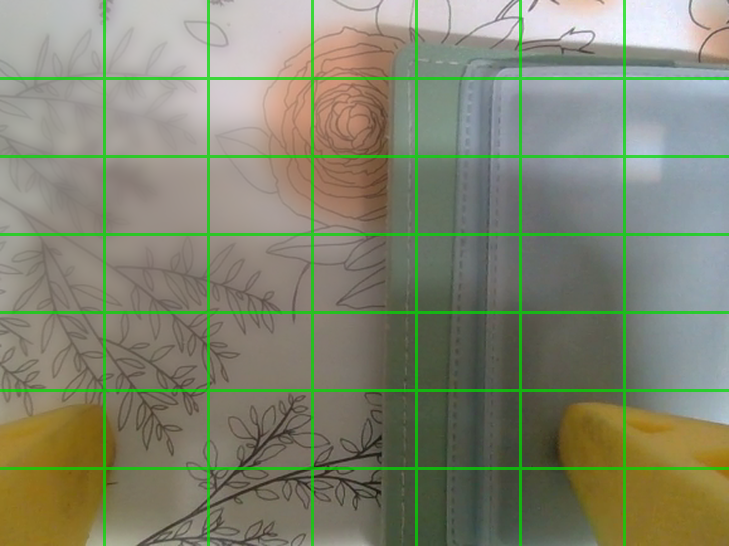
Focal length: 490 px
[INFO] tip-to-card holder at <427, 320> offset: 1.4 centimeters to the right, 1.8 centimeters up and 0.8 centimeters forward
